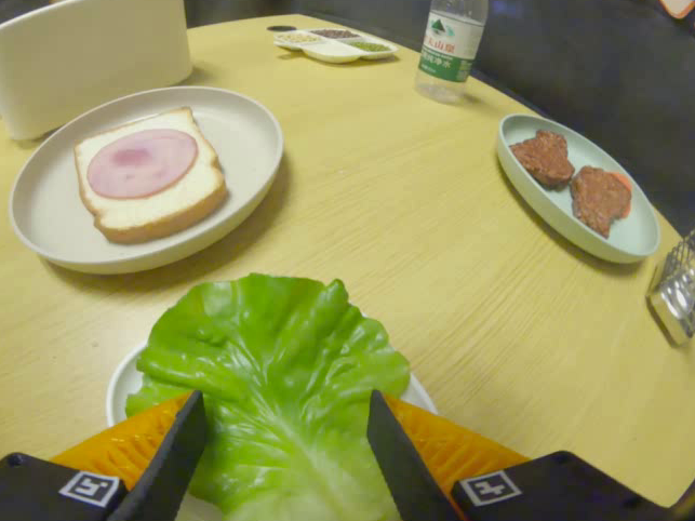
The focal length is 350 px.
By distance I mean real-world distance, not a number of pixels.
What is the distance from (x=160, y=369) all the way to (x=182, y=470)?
0.059 meters

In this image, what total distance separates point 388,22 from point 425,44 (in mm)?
401

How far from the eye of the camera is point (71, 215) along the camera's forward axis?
0.194 m

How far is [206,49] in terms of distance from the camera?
1.400ft

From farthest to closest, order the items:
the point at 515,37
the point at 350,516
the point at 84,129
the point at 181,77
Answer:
the point at 515,37, the point at 181,77, the point at 84,129, the point at 350,516

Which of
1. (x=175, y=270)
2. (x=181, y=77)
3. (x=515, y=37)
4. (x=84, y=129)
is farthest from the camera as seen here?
(x=515, y=37)

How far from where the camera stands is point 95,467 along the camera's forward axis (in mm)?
66

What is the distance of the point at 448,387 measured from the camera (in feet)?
0.608

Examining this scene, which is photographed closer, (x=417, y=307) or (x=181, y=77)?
(x=417, y=307)

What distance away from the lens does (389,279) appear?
22.4cm

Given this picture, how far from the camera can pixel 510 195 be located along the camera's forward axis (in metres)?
0.291

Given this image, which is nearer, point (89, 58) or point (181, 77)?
point (89, 58)

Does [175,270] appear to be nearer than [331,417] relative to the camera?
No

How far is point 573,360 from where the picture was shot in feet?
0.667

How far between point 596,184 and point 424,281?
0.241m

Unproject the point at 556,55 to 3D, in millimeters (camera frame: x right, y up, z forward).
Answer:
(347, 366, 392)

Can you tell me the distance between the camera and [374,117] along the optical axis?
33.6cm

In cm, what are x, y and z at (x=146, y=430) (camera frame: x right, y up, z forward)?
(-6.8, -6.9, 9.6)

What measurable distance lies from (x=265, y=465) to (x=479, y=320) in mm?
160

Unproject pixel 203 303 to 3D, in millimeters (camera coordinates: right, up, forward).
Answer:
(-64, -22, 148)

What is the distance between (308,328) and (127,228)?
133mm

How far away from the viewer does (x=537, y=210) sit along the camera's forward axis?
26.2 cm

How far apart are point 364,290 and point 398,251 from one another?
0.043 meters
